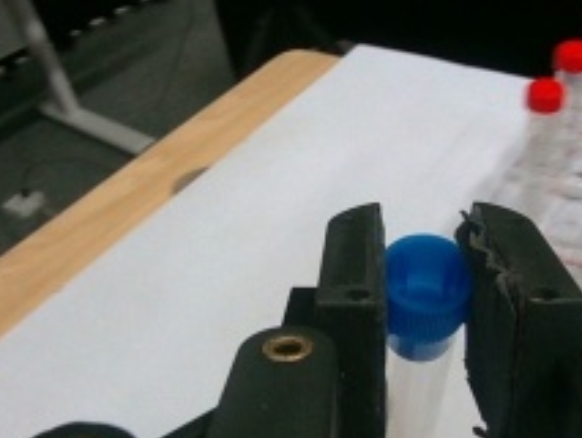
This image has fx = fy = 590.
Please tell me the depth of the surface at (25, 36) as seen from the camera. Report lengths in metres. about 1.684 metres
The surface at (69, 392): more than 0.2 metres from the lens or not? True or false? true
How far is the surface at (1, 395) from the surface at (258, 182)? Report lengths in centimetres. about 23.2 centimetres
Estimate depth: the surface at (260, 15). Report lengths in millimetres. about 1552 millimetres
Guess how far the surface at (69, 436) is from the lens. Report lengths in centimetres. about 6.5 centimetres
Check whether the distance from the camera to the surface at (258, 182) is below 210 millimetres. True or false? false
